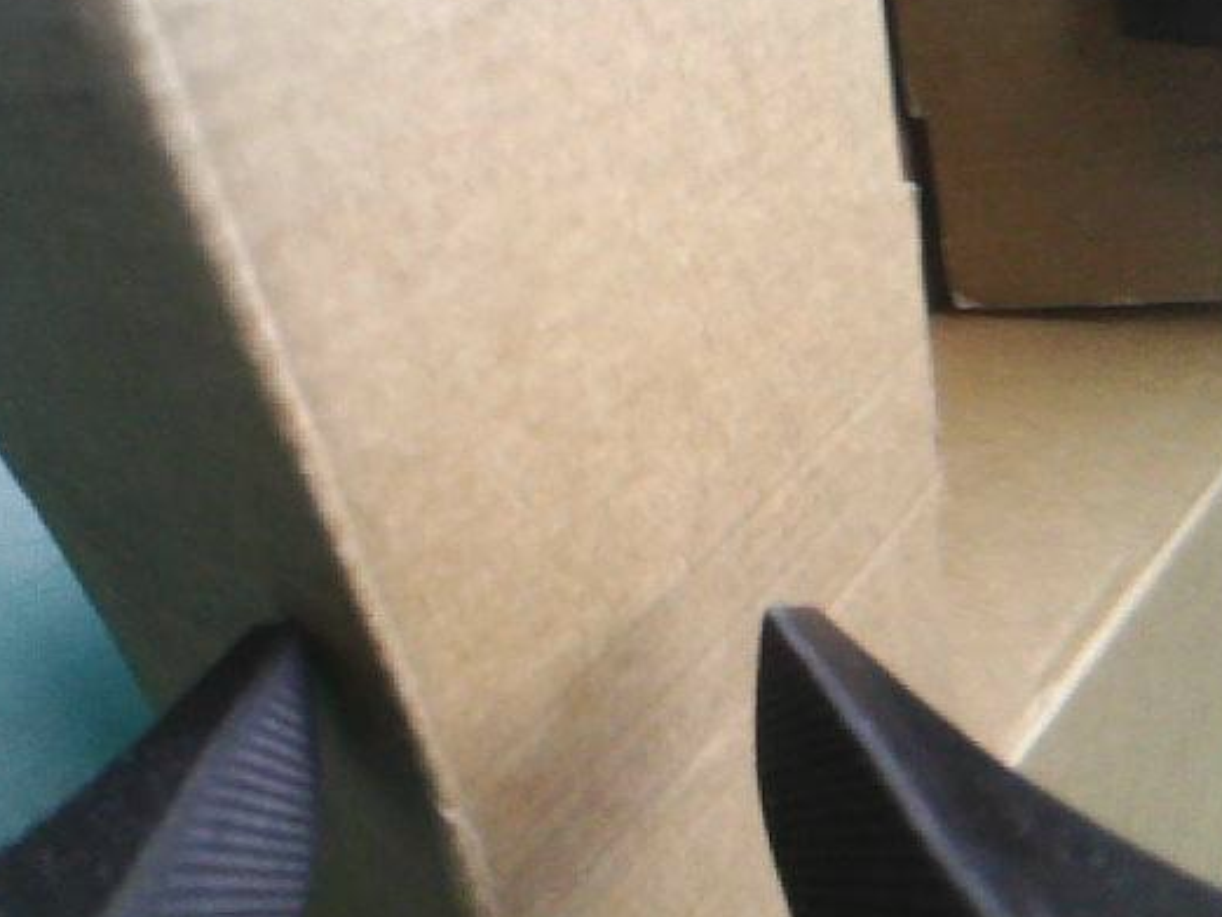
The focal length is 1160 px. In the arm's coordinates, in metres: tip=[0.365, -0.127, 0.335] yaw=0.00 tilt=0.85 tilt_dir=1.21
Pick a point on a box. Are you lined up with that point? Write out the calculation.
Box: pixel (559, 359)
Spot straight below the gripper: (531, 703)
Gap right in the picture ≈ -0.002 m
Gap up in the picture ≈ 0.032 m
Picture right, in the arm's axes = (cos(yaw), sin(yaw)) = (cos(0.00), sin(0.00)) = (1.000, 0.000)
Picture up, in the arm's axes = (-sin(yaw), cos(yaw)) = (0.000, 1.000)
Move = gap right × picture right + gap up × picture up = -0.002 × (1.000, 0.000) + 0.032 × (0.000, 1.000) = (-0.002, 0.032) m
Target = tip + move = (0.365, -0.127) + (-0.002, 0.032) = (0.363, -0.095) m
Distance to move = √((-0.002)² + 0.032²) = 0.032 m
Lined up (within 0.02 m)? 0.032 ≥ 0.02, so no
